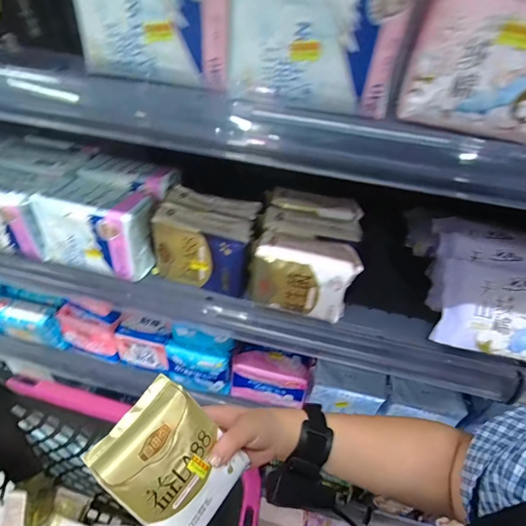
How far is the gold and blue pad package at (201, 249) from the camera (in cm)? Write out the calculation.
Opposite edges: (152, 237), (248, 261)
True size ≈ 12.2 cm
Size in the image = √((248 - 152)² + (261 - 237)²) = 99 px
Focal length ≈ 340 px
Distance from the camera = focal length × true size / size in the image = 340 × 12.2 / 99 = 41.9 cm
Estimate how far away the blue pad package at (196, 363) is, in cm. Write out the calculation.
Opposite edges: (198, 329), (198, 391)
True size ≈ 10.1 cm
Size in the image = 391 - 329 = 62 px
Distance from the camera = focal length × true size / size in the image = 340 × 10.1 / 62 = 55.4 cm
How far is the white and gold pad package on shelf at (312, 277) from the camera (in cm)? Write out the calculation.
Opposite edges: (257, 241), (363, 270)
True size ≈ 12.8 cm
Size in the image = √((363 - 257)² + (270 - 241)²) = 110 px
Distance from the camera = focal length × true size / size in the image = 340 × 12.8 / 110 = 39.6 cm
